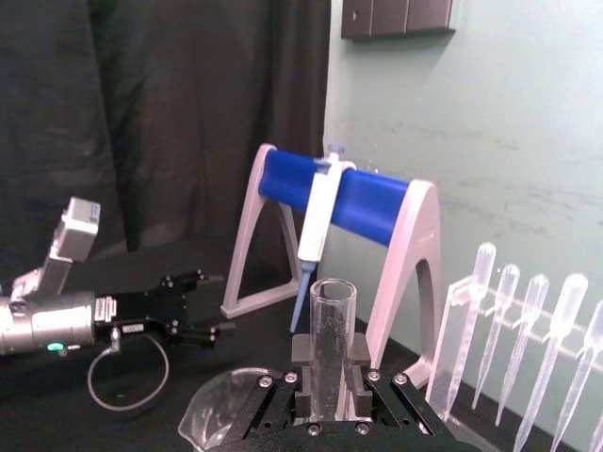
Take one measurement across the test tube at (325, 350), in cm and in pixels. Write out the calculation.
Actual size ≈ 1.5 cm
Edges: (311, 350), (350, 350)
Size in pixels = 350 - 311 = 39 px
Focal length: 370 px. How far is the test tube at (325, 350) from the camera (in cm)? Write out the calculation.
Depth = focal length × actual size / size in pixels = 370 × 1.5 / 39 = 14.2 cm
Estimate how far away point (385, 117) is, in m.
0.85
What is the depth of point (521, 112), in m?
0.64
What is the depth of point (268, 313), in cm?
63.9
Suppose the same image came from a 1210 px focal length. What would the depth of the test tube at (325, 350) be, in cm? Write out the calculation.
Depth = focal length × actual size / size in pixels = 1210 × 1.5 / 39 = 46.5 cm
